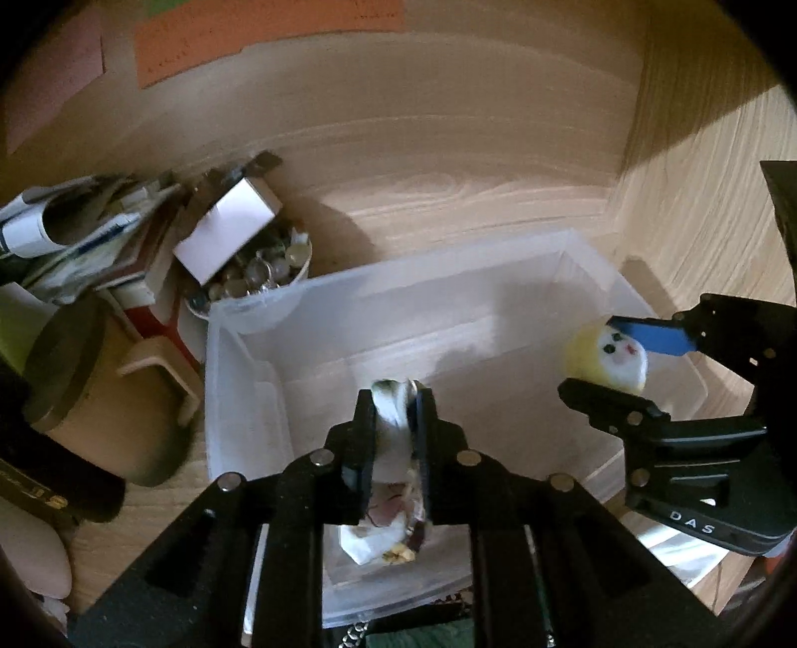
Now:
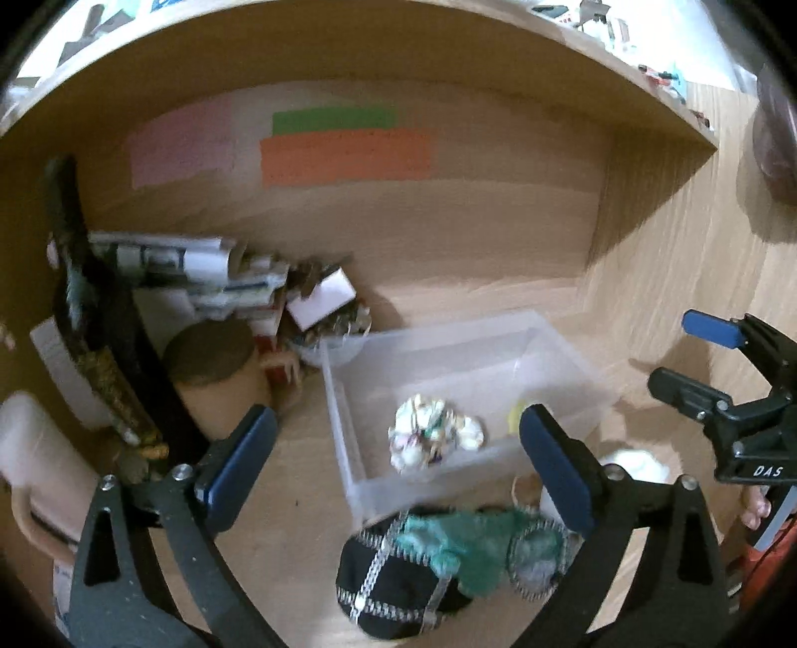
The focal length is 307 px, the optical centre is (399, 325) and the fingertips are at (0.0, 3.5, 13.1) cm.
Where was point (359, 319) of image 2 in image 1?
[291, 252]
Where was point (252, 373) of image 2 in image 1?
[108, 387]
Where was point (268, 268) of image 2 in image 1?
[142, 203]
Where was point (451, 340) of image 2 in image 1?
[443, 275]
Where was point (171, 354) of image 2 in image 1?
[27, 374]
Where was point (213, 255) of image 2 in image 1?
[27, 218]
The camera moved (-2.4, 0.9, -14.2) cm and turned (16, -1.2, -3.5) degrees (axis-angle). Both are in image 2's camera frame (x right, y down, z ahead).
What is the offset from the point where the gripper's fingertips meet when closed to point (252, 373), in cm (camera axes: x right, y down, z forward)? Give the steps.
Match in image 1: (108, 387)
Lens distortion: too large to triangulate
Depth ~ 23.0 cm
Right of the camera ~ -12.1 cm
Down from the camera ~ 4.0 cm
From the fingertips = (right, down, depth) - fingertips = (-12.1, 4.0, 23.0) - (0.0, 3.5, 13.1) = (-12.1, 0.5, 9.9) cm
Between the fingers? no
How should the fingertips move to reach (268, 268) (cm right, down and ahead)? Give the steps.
Match in image 1: (142, 203)
Lens distortion: too large to triangulate
Depth ~ 29.7 cm
Right of the camera ~ -13.7 cm
Down from the camera ~ -5.9 cm
From the fingertips = (right, down, depth) - fingertips = (-13.7, -5.9, 29.7) - (0.0, 3.5, 13.1) = (-13.7, -9.4, 16.6) cm
Between the fingers? no
